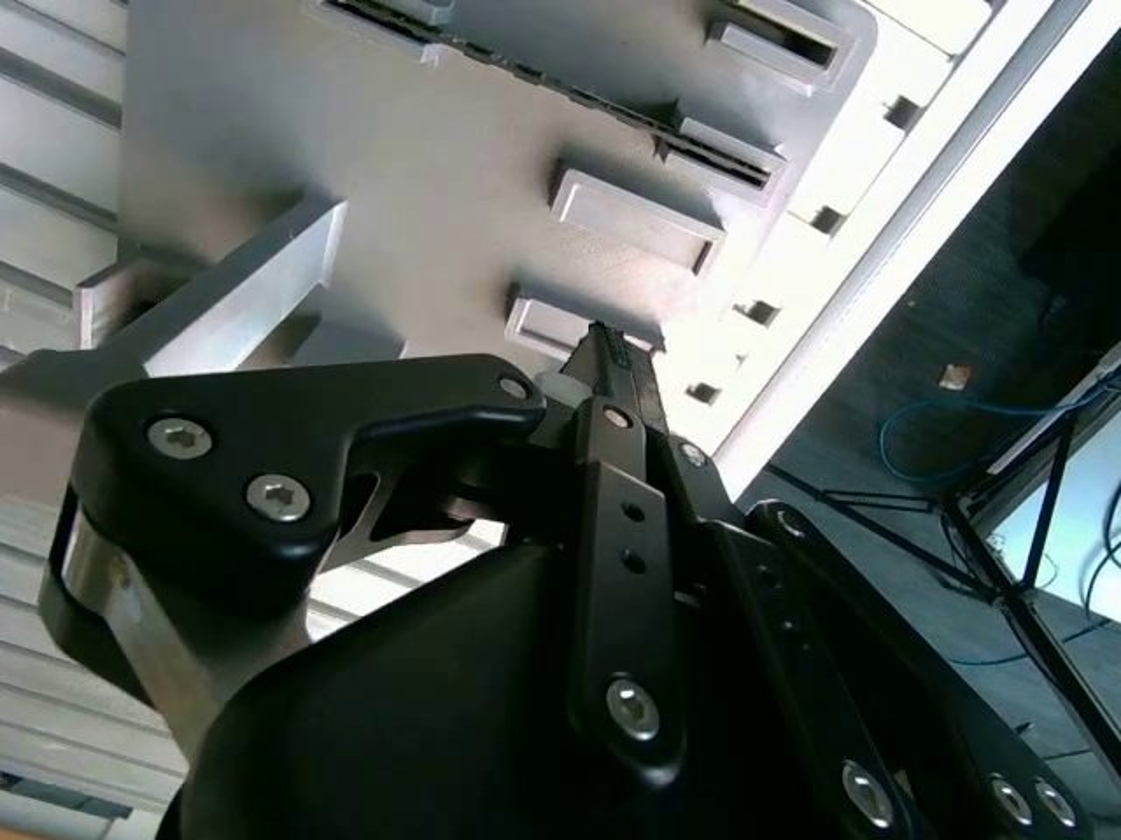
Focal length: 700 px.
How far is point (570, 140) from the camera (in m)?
0.226
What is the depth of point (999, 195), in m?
1.029
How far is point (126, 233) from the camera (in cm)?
25.0
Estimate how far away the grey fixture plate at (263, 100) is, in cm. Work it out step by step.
Physical span ~ 23.2 cm
Edges: (123, 186), (792, 186)
Span in pixels = 792 - 123 = 669 px
Depth = focal length * physical span / span in pixels = 700 * 23.2 / 669 = 24.3 cm
